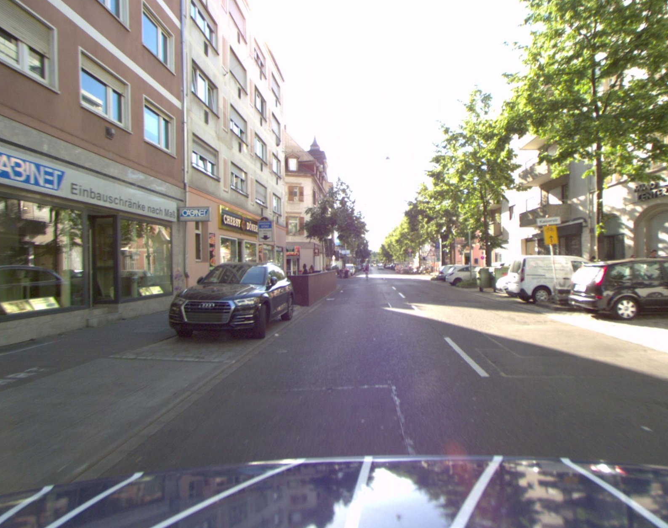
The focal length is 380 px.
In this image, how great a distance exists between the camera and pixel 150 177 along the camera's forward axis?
1210 centimetres

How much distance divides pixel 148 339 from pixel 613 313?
11.2m

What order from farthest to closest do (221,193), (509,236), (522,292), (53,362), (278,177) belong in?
1. (509,236)
2. (278,177)
3. (221,193)
4. (522,292)
5. (53,362)

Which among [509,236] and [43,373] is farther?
[509,236]

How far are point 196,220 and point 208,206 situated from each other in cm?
298

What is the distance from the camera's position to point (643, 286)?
9062mm

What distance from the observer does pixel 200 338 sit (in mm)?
7647

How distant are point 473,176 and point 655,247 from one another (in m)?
11.3

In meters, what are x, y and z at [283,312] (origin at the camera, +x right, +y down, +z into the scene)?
(-1.26, 1.25, 10.18)

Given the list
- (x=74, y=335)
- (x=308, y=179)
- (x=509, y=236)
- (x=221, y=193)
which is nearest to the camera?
(x=74, y=335)

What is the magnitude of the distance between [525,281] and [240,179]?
14.9m

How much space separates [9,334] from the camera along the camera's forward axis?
766cm

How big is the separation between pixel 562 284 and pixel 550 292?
491 mm

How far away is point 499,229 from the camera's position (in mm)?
35015

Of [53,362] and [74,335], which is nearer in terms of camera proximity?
[53,362]

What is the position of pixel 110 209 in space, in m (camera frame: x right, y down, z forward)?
(-5.51, -1.37, 10.14)

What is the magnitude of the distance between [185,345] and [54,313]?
3.03m

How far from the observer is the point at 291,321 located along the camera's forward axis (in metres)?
11.2

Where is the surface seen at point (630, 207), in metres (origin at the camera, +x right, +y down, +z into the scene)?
(14.29, -2.71, 17.14)

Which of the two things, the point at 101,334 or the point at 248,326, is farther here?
the point at 101,334

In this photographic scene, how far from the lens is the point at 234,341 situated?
887cm

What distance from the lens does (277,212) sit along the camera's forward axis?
28.9 meters

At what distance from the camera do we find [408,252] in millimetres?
72797
